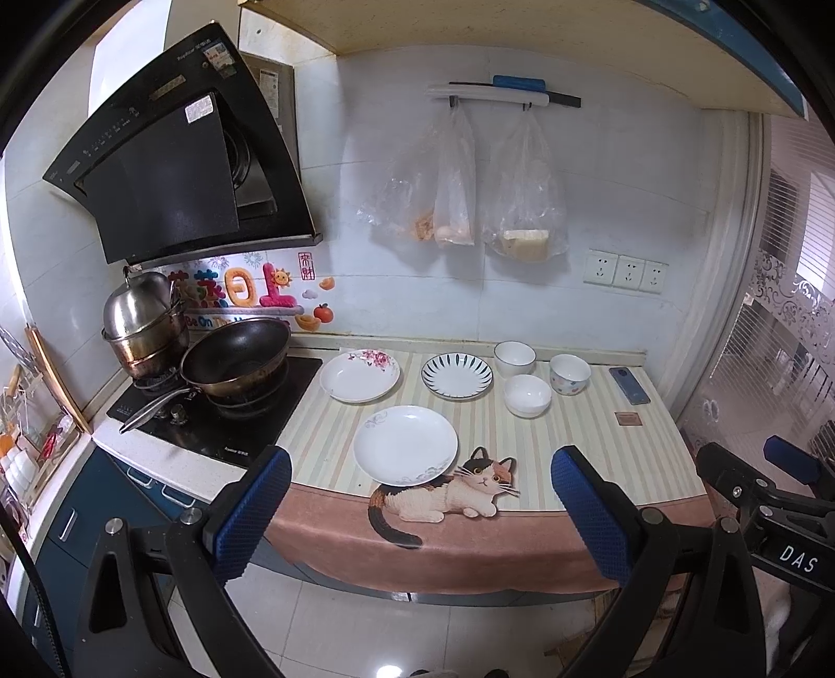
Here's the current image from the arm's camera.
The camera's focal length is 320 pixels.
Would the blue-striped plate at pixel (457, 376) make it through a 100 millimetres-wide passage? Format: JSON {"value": false}
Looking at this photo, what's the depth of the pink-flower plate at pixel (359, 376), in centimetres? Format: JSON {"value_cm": 83.5}
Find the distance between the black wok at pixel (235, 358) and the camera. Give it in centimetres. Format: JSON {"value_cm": 76.9}
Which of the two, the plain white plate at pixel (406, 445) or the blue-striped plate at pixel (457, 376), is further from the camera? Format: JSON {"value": "blue-striped plate"}
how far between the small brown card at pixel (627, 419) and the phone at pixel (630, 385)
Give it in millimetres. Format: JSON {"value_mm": 144}
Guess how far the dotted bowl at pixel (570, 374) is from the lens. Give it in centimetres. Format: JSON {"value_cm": 77.5}
